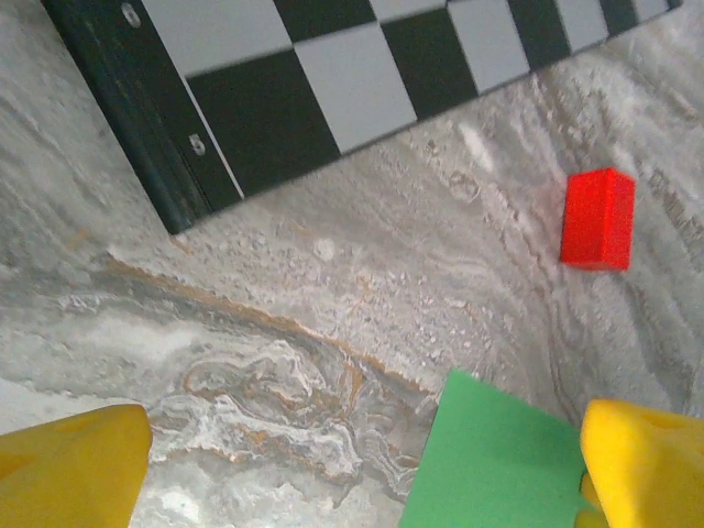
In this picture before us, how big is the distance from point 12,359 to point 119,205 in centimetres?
6.1

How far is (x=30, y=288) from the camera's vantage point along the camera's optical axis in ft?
0.464

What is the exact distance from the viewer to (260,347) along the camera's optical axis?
7.07 inches

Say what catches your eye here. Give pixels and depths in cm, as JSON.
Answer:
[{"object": "checkered board", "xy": [363, 77], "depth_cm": 16.1}]

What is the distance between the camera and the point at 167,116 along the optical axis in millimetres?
127

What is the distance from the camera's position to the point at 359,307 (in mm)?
204

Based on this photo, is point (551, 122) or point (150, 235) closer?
point (150, 235)

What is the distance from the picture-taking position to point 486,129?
251 millimetres

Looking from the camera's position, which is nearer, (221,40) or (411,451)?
(221,40)

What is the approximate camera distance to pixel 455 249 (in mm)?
236

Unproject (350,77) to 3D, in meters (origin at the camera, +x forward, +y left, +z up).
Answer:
(0.158, 0.003, 0.069)

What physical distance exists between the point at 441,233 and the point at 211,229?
0.119 m

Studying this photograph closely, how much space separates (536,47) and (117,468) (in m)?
0.239

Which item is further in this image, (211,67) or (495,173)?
(495,173)

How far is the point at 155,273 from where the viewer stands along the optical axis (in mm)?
161

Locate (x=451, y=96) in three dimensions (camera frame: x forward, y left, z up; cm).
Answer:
(18.3, -4.0, 7.2)

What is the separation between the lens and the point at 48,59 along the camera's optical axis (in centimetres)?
14.6

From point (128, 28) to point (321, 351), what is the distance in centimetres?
13.8
